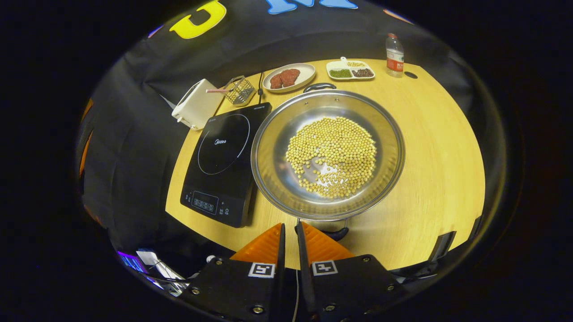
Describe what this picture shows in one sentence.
A fisheye view past a gripper's orange-tipped fingers shows a wooden table with a wide metal pan holding small yellowish round pieces, a black cooktop, a plate of reddish food, a divided dish and a bottle.

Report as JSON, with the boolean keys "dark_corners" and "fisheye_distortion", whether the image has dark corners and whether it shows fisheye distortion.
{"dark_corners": true, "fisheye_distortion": true}

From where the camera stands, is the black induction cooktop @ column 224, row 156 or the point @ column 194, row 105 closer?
black induction cooktop

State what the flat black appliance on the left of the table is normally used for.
Heating cookware

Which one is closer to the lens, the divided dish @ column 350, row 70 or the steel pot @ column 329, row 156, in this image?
steel pot

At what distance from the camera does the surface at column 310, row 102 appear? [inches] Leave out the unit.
11.1

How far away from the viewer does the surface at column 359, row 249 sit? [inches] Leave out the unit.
7.5

